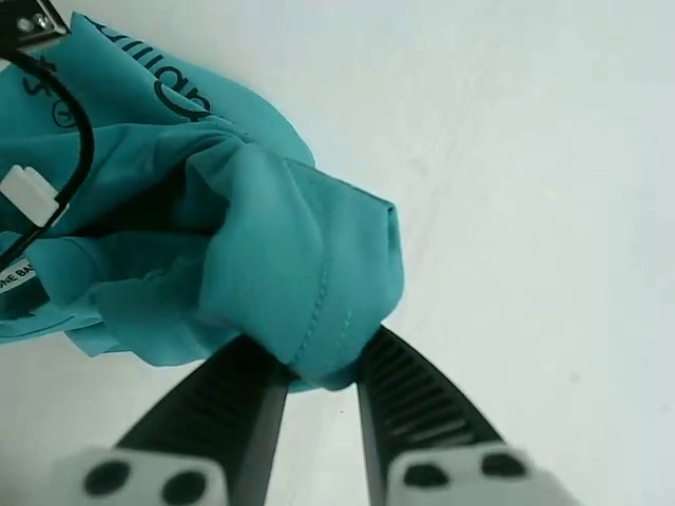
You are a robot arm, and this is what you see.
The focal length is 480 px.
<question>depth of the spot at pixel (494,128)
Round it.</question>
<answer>11 in.</answer>
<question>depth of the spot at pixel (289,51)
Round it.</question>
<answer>10 in.</answer>
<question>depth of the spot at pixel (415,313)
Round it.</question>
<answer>11 in.</answer>
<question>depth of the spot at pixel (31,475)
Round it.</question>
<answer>10 in.</answer>
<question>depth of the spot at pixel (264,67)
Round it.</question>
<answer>10 in.</answer>
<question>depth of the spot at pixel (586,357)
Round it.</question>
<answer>11 in.</answer>
